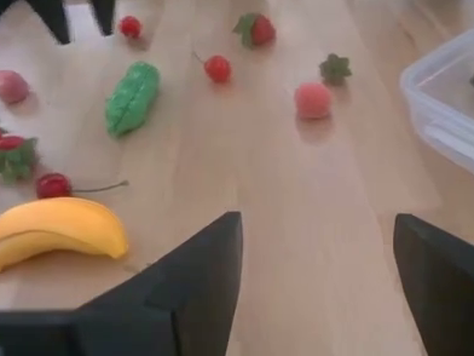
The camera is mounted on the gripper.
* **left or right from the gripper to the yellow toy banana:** left
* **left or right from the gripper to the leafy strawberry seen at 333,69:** right
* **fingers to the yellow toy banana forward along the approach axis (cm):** 11.9
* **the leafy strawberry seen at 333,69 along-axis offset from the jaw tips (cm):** 27.3
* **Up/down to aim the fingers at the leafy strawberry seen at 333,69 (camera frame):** up
